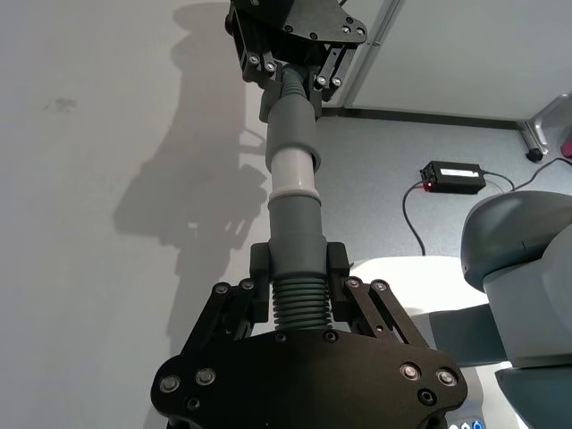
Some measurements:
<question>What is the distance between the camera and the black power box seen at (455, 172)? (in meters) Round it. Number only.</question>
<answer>1.92</answer>
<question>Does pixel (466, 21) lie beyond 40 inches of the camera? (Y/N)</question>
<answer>Y</answer>
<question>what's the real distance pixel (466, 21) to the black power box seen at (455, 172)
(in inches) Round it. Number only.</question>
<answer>30</answer>
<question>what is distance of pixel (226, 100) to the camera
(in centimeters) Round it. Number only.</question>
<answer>39</answer>
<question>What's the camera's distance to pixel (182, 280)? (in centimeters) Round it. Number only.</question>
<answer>27</answer>
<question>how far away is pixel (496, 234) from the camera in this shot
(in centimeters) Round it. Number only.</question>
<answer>49</answer>
